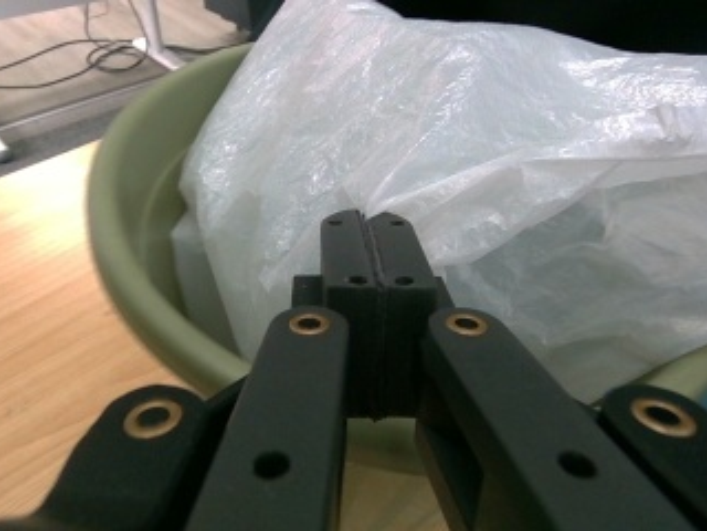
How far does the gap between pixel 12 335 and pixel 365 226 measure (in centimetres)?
32.4

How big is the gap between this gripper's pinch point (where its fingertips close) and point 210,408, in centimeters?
5.4

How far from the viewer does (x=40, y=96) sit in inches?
66.05

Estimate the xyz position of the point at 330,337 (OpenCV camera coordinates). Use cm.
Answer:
(-0.4, 1.1, 7.4)

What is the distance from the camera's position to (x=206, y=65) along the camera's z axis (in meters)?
0.207

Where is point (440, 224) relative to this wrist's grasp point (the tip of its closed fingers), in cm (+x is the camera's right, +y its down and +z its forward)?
(2.3, -0.6, 2.0)

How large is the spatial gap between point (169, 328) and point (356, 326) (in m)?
0.045

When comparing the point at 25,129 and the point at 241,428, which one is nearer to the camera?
the point at 241,428

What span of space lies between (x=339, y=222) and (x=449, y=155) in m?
0.041

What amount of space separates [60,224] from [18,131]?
4.808 ft

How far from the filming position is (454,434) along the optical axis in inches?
2.97

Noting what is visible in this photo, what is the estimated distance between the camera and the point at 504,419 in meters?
0.058

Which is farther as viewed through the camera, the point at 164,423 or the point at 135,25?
the point at 135,25

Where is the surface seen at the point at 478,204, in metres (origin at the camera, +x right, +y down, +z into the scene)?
(0.033, -0.016, 0.127)

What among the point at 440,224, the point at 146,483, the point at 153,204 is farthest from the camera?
the point at 153,204

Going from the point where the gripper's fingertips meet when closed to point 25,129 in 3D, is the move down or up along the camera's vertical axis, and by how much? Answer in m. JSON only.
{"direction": "up", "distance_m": 0.446}

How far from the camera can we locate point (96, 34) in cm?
203.9

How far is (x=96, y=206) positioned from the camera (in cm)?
14.1

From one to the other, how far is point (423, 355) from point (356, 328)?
0.044ft

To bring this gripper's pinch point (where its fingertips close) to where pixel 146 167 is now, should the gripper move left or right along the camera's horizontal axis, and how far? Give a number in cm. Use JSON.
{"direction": "left", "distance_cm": 7.8}

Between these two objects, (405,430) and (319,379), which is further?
(405,430)

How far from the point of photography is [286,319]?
7.8cm

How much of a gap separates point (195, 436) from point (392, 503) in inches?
9.61

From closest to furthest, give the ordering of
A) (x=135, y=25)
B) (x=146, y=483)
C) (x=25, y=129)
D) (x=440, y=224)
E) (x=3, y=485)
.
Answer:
(x=146, y=483) → (x=440, y=224) → (x=3, y=485) → (x=25, y=129) → (x=135, y=25)

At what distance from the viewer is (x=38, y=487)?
0.853 ft

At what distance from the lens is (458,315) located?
0.081 meters

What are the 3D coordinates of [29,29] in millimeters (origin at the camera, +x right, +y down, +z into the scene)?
(-1417, -1030, 2022)
